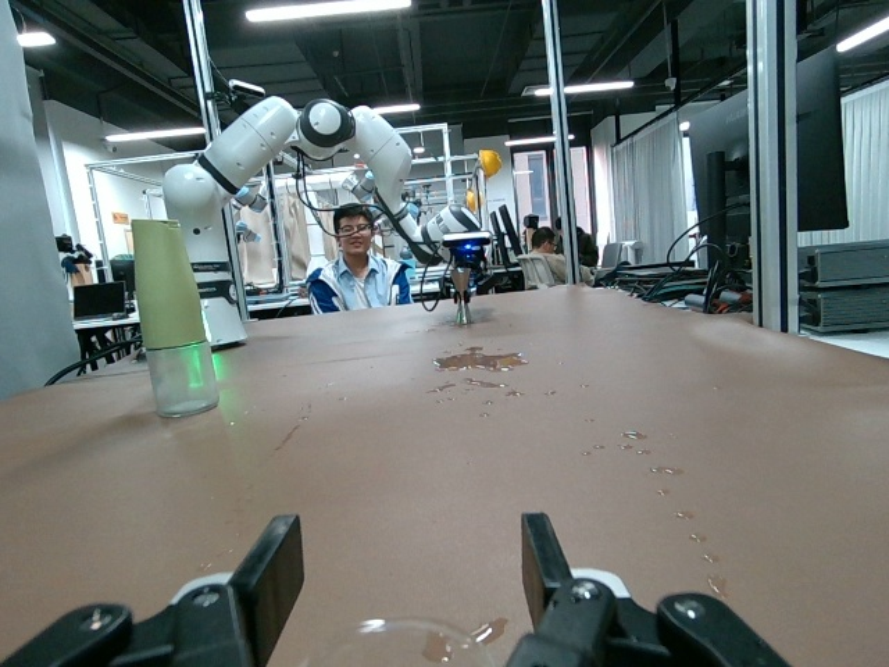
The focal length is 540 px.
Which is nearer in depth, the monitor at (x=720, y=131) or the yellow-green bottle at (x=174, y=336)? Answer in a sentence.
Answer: In the depth comparison of the monitor at (x=720, y=131) and the yellow-green bottle at (x=174, y=336), the closer one is the yellow-green bottle.
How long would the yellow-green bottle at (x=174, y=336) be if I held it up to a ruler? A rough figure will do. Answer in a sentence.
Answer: Along its longest axis, the yellow-green bottle at (x=174, y=336) measures 23 cm.
